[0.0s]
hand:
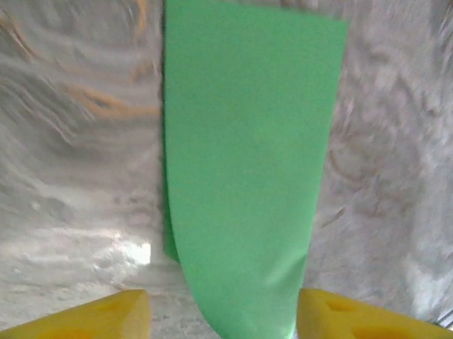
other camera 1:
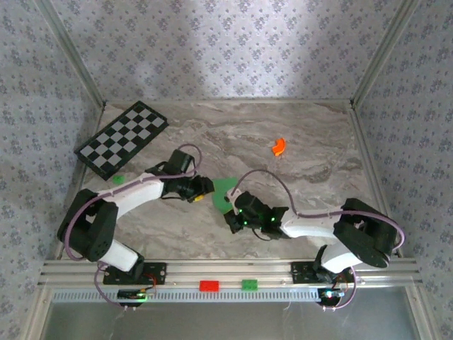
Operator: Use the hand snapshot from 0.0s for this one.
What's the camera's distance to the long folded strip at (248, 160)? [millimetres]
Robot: 162
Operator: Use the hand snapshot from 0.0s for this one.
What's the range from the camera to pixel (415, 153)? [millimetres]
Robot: 275
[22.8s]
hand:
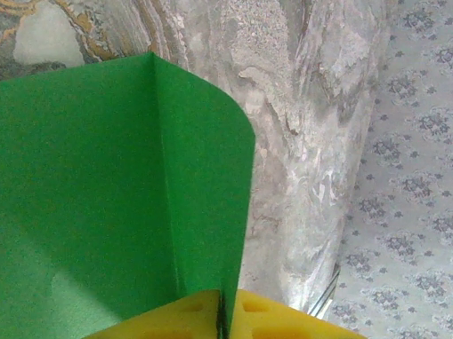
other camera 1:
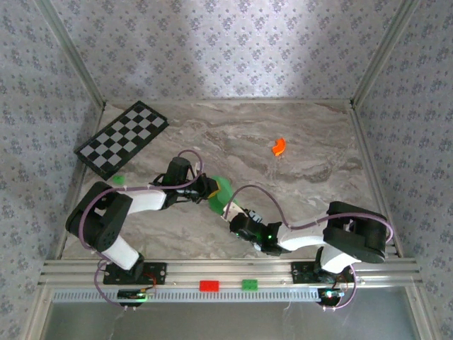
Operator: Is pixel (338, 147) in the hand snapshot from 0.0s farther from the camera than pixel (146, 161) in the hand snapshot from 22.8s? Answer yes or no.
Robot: yes
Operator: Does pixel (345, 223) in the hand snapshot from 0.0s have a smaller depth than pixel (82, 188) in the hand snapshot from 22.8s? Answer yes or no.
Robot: no
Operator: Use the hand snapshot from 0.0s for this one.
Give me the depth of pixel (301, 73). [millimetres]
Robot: 168
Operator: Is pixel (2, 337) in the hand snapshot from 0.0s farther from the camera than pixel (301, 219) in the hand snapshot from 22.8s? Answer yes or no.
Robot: no
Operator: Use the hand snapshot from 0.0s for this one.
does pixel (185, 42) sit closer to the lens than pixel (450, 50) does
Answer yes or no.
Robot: yes
